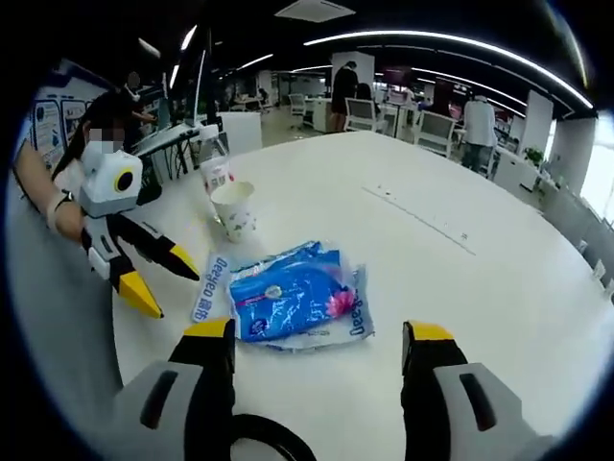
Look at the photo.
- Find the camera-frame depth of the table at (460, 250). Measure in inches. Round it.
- 12 in
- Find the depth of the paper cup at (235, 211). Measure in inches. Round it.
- 10 in
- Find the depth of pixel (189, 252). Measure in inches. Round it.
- 12 in
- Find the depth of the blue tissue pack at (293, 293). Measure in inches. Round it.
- 8 in
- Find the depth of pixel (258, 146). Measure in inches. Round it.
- 78 in
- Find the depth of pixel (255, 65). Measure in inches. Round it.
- 157 in
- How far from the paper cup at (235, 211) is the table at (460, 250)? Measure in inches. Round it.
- 15 in
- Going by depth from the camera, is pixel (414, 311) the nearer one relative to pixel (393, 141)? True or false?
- true
